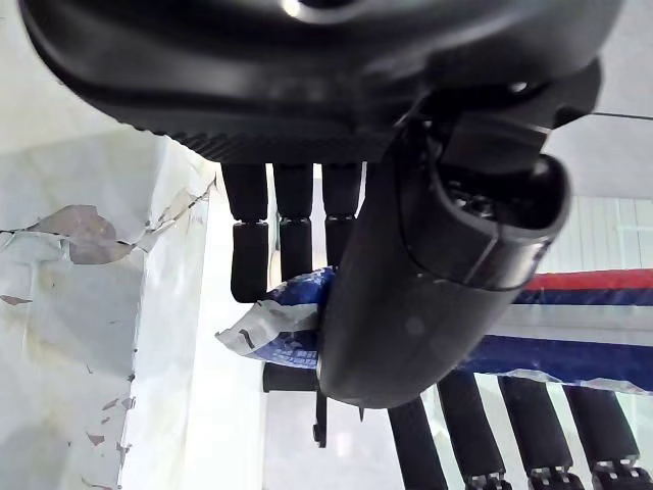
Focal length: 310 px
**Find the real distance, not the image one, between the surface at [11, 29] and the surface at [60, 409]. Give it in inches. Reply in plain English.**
The distance of the surface at [11, 29] from the surface at [60, 409] is about 8.3 inches.

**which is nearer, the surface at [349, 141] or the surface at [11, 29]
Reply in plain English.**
When the surface at [349, 141] and the surface at [11, 29] are compared by distance to the camera, the closer is the surface at [349, 141].

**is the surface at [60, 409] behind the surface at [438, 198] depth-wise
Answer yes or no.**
yes

